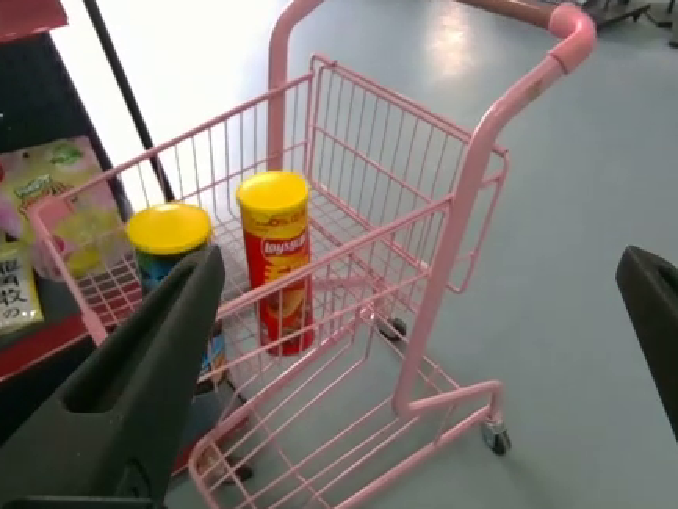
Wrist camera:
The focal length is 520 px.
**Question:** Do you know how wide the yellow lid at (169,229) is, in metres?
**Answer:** 0.069 m

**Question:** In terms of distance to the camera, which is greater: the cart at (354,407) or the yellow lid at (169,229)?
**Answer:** the cart

